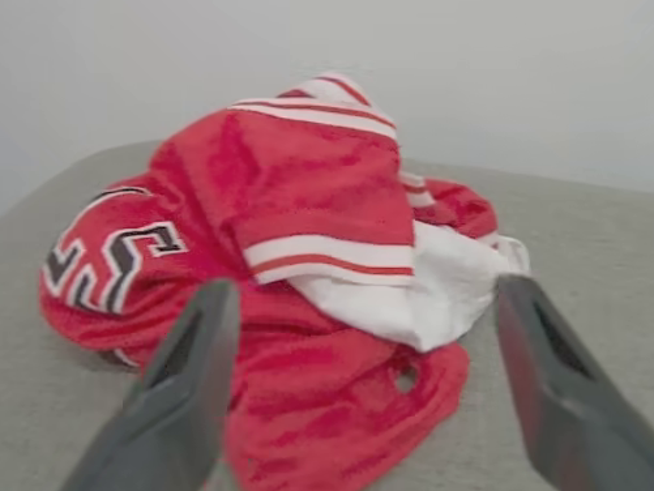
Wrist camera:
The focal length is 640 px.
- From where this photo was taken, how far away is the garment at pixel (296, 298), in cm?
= 26.2
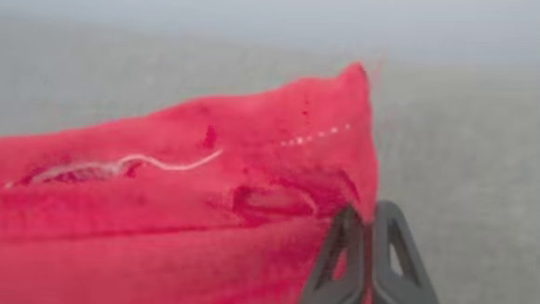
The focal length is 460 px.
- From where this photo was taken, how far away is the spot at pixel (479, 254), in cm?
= 20.2
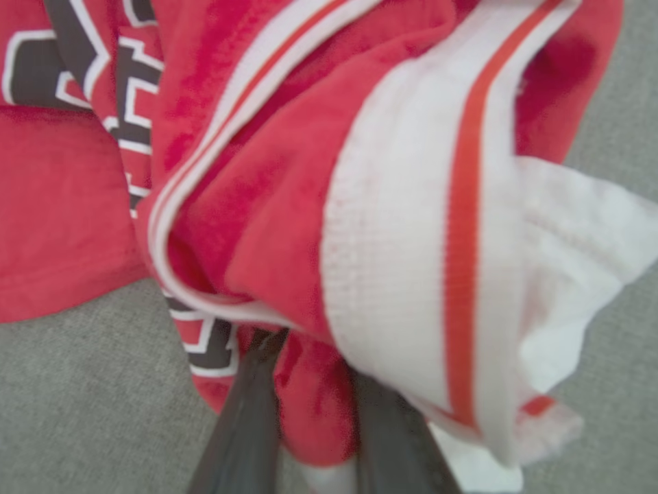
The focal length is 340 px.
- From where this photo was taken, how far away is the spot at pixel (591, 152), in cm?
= 11.7
